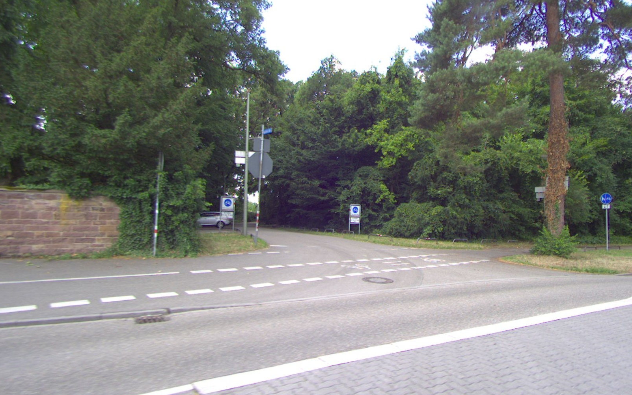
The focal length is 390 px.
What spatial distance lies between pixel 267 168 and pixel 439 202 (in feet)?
50.8

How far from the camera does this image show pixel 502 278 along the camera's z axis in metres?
9.76

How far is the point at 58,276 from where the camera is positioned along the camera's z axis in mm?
7967

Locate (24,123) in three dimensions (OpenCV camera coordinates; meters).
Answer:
(-8.08, -1.98, 11.12)

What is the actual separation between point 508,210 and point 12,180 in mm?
27127

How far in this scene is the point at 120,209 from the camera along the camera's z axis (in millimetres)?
11183

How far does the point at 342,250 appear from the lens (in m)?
14.6

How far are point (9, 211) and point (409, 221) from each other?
2044cm

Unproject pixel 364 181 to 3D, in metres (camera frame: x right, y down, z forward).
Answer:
(3.62, -1.11, 28.79)

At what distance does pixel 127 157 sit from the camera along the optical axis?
10.7 metres

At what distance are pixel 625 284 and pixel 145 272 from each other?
11090 millimetres

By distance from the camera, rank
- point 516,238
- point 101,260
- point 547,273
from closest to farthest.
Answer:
point 101,260 < point 547,273 < point 516,238

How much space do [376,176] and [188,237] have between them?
18580 mm

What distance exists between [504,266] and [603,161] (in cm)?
2859

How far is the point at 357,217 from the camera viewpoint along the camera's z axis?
23.6 meters

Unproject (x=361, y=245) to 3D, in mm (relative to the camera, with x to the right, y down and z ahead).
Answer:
(1969, 1995, 16647)

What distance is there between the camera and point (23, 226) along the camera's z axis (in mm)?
10041

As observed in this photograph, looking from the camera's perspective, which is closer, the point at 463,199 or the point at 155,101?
the point at 155,101

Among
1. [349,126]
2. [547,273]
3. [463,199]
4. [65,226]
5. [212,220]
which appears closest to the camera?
[65,226]

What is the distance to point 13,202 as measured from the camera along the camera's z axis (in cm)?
995

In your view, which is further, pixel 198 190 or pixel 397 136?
pixel 397 136

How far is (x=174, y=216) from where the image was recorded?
37.5 ft

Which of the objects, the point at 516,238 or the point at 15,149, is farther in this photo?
the point at 516,238
